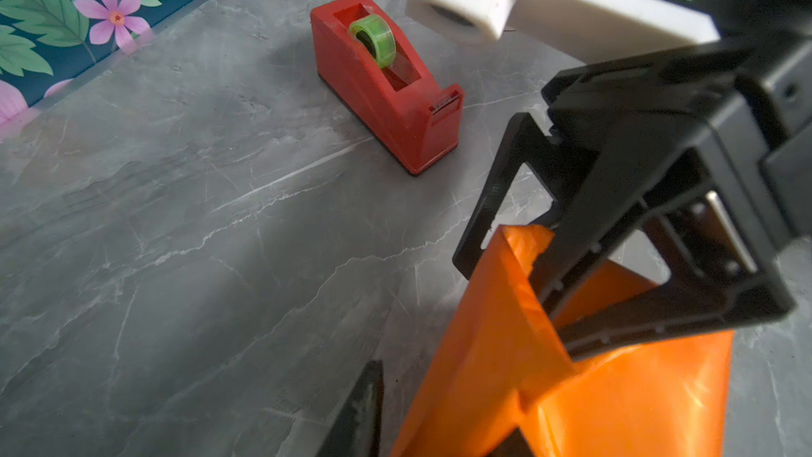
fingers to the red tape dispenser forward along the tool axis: 20.7 centimeters
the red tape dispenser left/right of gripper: left
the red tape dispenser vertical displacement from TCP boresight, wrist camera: up by 5.0 centimeters
